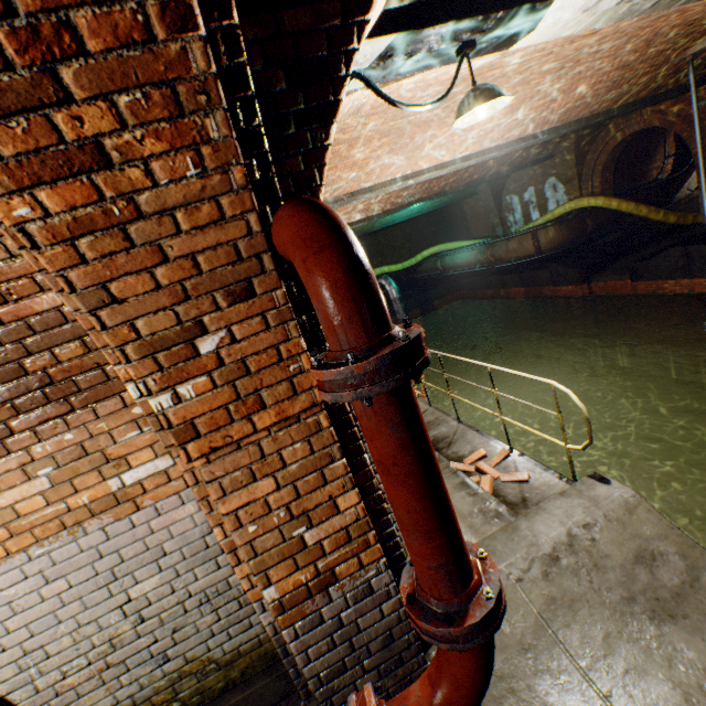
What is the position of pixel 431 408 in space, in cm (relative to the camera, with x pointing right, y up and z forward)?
(152, -108, 682)

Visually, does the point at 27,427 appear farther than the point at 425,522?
Yes

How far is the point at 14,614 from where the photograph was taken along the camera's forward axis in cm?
212

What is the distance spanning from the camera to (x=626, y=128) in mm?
12594

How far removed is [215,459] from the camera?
1666mm

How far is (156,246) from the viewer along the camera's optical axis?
1.22m

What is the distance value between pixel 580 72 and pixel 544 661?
327 inches

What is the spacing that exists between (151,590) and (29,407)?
141 centimetres

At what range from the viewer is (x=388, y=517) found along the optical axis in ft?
7.56

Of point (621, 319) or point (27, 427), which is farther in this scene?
point (621, 319)

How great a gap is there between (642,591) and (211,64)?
4.05 meters

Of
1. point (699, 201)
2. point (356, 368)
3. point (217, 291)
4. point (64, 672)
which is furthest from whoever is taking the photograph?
point (699, 201)

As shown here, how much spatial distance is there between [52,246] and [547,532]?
389cm

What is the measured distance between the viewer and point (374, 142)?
5.72m

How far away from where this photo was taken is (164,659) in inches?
95.7

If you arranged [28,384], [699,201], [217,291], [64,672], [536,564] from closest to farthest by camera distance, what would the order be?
[217,291], [28,384], [64,672], [536,564], [699,201]

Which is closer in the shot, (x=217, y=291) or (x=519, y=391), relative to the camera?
(x=217, y=291)

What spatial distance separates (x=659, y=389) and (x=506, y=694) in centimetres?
1397

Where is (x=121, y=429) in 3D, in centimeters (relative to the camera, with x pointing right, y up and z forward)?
(-138, -46, 211)

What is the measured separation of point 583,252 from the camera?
1507 cm

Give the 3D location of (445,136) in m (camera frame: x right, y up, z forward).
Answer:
(1.71, 4.03, 6.57)

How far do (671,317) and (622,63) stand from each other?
850cm

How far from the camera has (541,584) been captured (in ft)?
9.34
